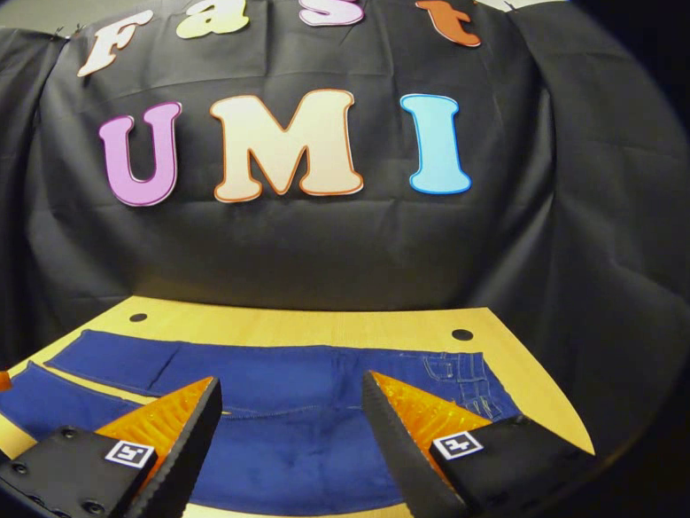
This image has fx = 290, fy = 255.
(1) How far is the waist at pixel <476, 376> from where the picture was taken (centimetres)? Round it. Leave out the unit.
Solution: 44
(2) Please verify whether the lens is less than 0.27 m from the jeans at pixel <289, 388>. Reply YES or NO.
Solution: NO
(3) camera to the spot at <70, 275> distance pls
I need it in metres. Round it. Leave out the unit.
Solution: 0.67
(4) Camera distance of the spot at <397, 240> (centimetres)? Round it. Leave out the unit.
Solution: 72
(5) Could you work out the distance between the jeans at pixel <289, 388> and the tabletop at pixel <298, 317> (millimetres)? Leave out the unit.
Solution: 283
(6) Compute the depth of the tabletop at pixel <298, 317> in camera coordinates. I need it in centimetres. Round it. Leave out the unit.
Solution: 71
